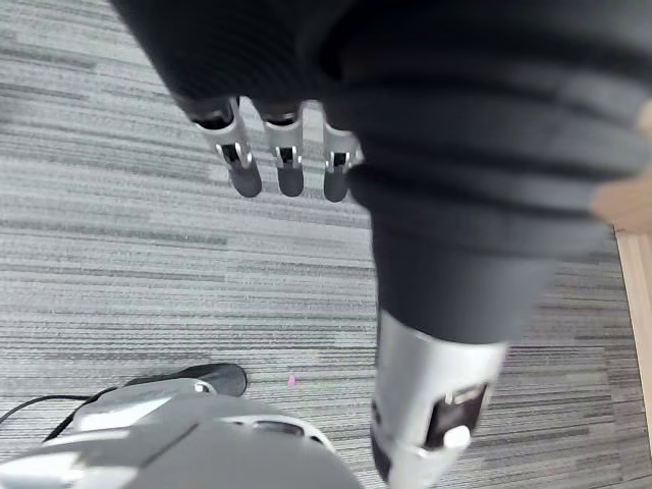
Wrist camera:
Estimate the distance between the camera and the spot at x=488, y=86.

3.0 centimetres or so.

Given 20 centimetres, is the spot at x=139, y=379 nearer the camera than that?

no

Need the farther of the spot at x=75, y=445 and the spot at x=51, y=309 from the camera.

That would be the spot at x=51, y=309.

